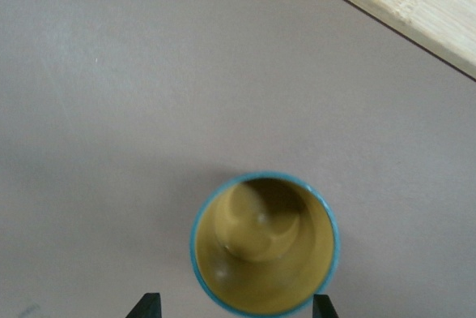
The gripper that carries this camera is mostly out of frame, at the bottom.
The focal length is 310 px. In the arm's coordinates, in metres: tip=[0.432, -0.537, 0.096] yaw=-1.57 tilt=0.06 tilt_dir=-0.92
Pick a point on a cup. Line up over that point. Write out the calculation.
Cup: at (265, 244)
Where the gripper would land: (236, 306)
Error right in the picture ≈ 0.024 m
Error up in the picture ≈ 0.017 m
Picture right, in the arm's axes = (cos(yaw), sin(yaw)) = (cos(-1.57), sin(-1.57)) = (0.001, -1.000)
Picture up, in the arm's axes = (-sin(yaw), cos(yaw)) = (1.000, 0.001)
Move = error right * picture right + error up * picture up = 0.024 * (0.001, -1.000) + 0.017 * (1.000, 0.001) = (0.017, -0.024) m
New position = tip + move = (0.432, -0.537) + (0.017, -0.024) = (0.449, -0.561) m
Distance to move = sqrt(0.017^2 + (-0.024)^2) = 0.029 m
Already lined up (within 0.02 m)? 0.029 >= 0.02, so no
